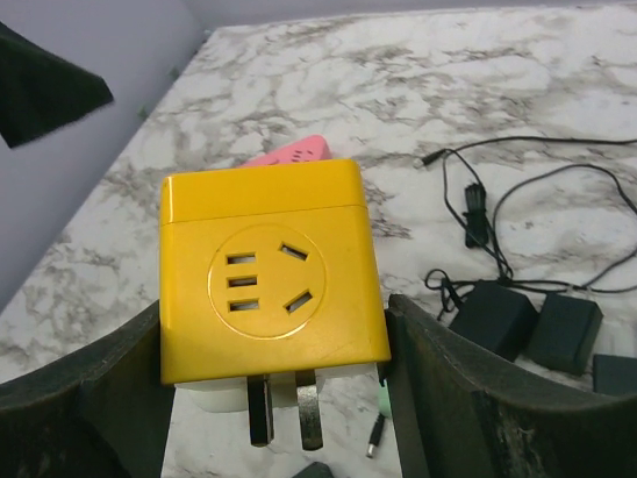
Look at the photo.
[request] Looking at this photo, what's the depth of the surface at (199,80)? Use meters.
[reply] approx. 0.783 m
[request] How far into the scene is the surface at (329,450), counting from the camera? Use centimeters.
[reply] approx. 37.1 cm
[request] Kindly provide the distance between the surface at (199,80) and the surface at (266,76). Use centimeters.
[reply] approx. 15.2 cm
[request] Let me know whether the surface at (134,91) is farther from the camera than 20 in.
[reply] yep
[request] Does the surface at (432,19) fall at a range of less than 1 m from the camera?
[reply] yep
